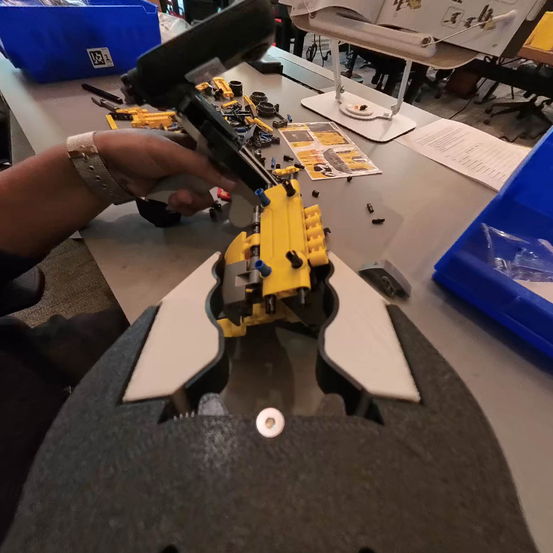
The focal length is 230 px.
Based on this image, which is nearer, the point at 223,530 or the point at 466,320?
the point at 223,530

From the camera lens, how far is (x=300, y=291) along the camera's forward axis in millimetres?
106

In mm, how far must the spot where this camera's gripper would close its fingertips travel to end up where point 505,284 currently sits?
202

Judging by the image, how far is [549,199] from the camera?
342 millimetres

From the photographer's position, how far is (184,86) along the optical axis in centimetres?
18.5

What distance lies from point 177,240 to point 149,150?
0.092 m

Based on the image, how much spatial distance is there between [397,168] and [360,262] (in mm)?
239

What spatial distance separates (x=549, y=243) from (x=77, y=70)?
874mm

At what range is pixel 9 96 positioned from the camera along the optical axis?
41.3cm

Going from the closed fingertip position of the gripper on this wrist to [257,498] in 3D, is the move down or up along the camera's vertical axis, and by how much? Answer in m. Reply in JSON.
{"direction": "down", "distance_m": 0.054}

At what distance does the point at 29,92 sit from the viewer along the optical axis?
0.431 m

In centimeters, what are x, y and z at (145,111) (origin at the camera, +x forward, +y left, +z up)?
(41.7, 23.5, 29.7)

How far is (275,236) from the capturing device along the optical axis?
12.3cm

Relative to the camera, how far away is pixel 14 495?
6.06 inches

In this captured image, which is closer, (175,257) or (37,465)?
(37,465)

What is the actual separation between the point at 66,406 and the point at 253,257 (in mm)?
89

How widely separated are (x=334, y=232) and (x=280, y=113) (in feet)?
1.146

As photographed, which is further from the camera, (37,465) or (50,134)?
(50,134)

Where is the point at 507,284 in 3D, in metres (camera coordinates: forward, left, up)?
(0.198, -0.197, -0.007)

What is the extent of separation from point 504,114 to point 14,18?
4.183 m

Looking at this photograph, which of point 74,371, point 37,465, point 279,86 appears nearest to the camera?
point 37,465

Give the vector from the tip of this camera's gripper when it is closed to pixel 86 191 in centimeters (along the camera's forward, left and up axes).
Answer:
(7.1, 18.3, 6.7)

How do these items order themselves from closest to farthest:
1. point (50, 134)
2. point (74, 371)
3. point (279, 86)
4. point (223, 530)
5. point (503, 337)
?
point (223, 530) → point (503, 337) → point (74, 371) → point (50, 134) → point (279, 86)

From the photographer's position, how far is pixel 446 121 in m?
0.536

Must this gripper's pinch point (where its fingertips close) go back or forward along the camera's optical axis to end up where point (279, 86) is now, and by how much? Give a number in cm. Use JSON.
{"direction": "forward", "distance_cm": 42.5}

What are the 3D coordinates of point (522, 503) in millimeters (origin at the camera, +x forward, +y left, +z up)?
(156, -165, -152)

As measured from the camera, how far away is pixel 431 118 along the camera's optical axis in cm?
54.8
